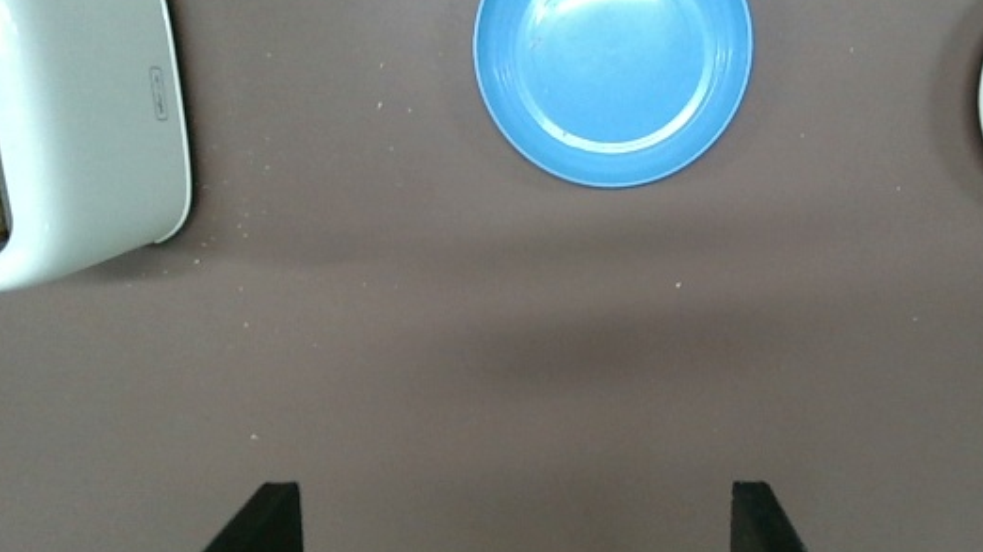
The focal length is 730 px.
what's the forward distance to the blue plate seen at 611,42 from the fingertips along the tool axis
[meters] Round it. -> 0.39 meters
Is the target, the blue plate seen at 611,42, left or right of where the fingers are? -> right
